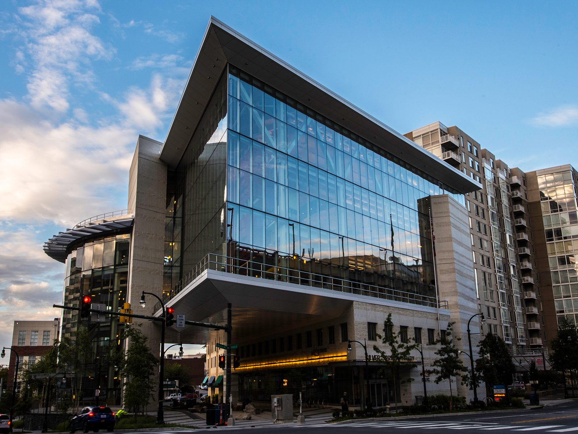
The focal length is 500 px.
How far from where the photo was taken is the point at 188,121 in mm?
50719

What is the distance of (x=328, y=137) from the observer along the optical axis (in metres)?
49.5

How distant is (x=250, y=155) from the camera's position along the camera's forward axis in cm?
4057

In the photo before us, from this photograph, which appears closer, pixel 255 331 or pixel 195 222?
pixel 195 222

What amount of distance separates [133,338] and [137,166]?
21474 mm

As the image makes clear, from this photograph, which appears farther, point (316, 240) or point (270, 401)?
point (270, 401)

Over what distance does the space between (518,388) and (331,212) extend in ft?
133

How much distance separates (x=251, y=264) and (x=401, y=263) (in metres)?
22.7

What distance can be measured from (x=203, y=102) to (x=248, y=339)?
33797 mm

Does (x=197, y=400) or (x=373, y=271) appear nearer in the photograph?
(x=373, y=271)

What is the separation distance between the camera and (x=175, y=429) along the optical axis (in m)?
32.1

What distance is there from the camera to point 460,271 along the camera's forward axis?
201 ft

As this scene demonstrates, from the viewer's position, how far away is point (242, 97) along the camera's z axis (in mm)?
41634

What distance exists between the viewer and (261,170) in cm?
4116

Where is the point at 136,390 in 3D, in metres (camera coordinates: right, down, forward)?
(-11.57, 13.15, 38.78)

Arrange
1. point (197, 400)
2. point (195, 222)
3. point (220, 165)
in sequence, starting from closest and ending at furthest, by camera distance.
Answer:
1. point (220, 165)
2. point (195, 222)
3. point (197, 400)

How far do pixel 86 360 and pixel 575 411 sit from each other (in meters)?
47.6

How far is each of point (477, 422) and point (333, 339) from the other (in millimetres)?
19188

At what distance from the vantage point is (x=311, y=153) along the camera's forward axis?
154ft

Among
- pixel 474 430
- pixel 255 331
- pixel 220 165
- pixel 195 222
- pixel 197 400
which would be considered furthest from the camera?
pixel 197 400

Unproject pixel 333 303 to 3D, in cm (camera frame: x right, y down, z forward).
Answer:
(394, 770, 4466)

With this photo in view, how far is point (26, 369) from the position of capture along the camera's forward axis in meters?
59.1

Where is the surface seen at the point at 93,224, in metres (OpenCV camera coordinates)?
(-22.72, 0.85, 59.64)
